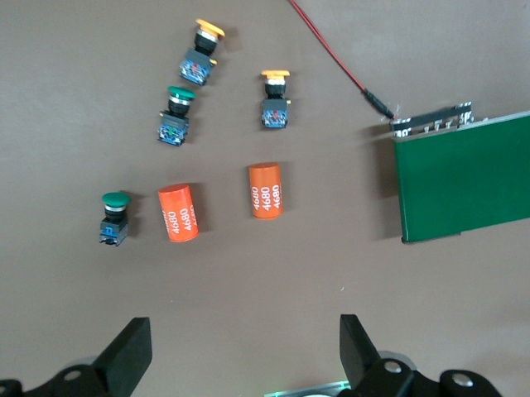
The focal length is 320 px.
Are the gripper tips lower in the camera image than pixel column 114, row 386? No.
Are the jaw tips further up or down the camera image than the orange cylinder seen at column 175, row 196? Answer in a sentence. The jaw tips are further down in the camera image.
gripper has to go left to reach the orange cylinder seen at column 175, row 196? Yes.
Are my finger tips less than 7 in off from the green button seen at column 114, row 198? No.
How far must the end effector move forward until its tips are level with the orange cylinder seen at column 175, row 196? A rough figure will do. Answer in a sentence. Moving straight along its axis, the tool tip reaches the level of the orange cylinder seen at column 175, row 196 after 12 in.
